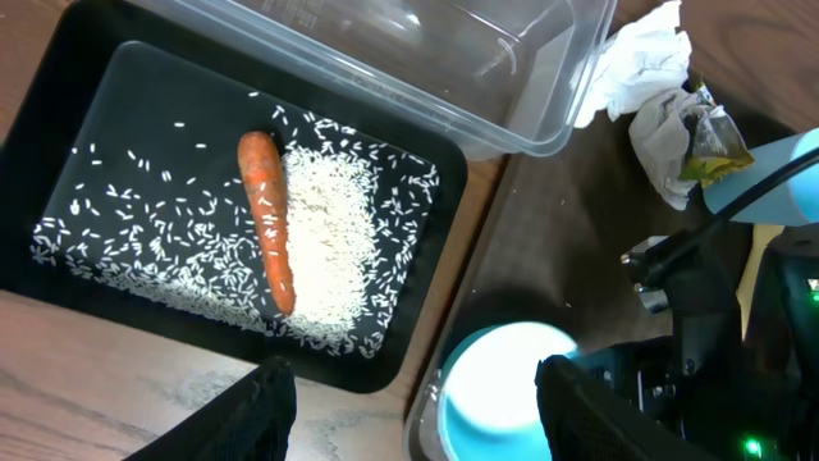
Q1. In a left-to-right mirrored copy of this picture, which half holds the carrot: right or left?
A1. right

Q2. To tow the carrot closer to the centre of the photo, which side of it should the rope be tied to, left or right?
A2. right

